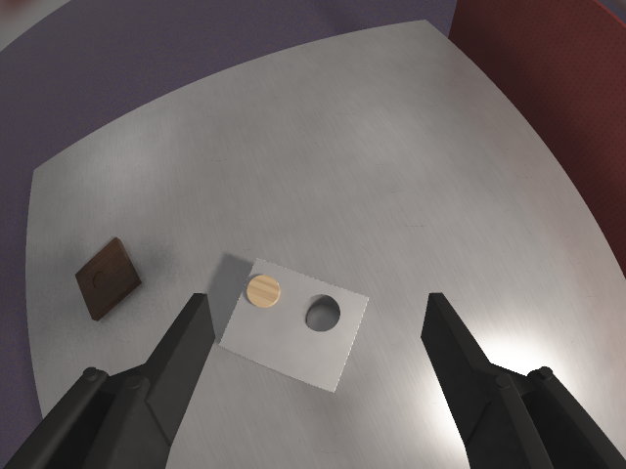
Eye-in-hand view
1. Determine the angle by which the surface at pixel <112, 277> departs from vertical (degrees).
90
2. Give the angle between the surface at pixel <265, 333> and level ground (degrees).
0
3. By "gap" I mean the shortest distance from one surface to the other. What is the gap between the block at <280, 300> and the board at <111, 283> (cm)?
14.0
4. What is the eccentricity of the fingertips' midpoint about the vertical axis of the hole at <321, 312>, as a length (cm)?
2.6
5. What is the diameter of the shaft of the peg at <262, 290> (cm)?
2.9
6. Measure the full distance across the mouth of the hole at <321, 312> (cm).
3.3
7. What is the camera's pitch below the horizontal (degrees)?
67
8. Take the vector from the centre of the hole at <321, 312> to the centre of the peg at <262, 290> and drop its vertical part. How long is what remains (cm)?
5.4
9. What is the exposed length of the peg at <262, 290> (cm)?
0.6
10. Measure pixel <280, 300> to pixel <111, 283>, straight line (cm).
22.3
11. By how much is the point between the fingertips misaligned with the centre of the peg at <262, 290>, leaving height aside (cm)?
7.2
